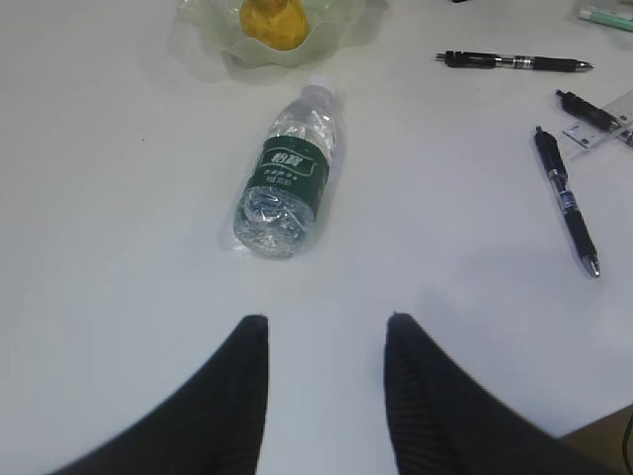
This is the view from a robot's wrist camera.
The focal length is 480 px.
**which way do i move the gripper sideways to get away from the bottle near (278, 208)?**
right

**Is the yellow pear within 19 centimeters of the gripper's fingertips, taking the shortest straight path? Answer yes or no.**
No.

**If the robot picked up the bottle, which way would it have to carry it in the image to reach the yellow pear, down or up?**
up

